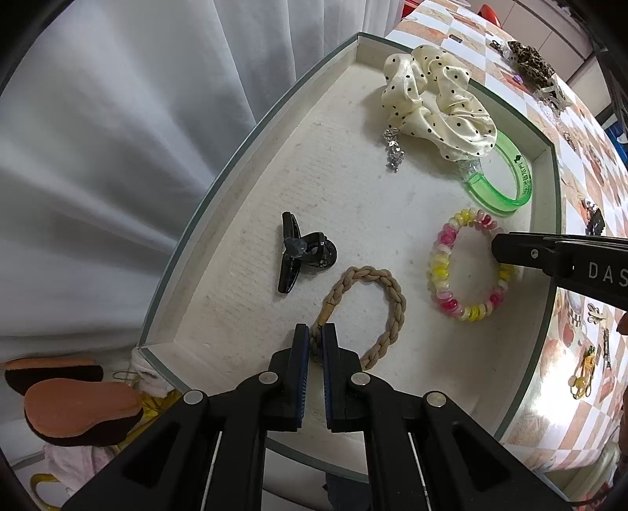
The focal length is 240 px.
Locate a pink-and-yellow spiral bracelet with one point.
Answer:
[439, 256]

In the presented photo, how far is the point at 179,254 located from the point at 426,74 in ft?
0.634

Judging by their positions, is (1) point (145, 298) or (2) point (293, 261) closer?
(2) point (293, 261)

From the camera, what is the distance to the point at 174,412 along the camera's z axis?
54 millimetres

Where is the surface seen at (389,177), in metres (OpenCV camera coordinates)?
(0.048, -0.058, 0.144)

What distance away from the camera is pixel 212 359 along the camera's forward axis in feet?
0.434

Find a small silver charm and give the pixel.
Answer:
(392, 151)

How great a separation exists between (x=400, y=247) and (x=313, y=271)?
0.174ft

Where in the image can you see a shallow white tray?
(251,244)

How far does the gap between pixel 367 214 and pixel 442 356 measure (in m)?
0.098

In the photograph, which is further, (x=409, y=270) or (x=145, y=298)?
(x=145, y=298)

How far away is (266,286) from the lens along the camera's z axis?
13.7cm

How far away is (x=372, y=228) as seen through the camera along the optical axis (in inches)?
5.46

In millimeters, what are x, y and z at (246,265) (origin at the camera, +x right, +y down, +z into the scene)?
(-41, -2, 140)

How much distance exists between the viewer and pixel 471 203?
0.140m

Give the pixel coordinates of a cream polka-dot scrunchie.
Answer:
[431,98]

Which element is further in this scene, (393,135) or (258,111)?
(258,111)

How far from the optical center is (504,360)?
0.125 meters

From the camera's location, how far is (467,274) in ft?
0.435

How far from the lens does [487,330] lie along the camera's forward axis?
12.8cm

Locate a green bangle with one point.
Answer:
(506, 188)

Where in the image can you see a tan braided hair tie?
(396, 310)

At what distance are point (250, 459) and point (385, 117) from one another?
0.672 ft
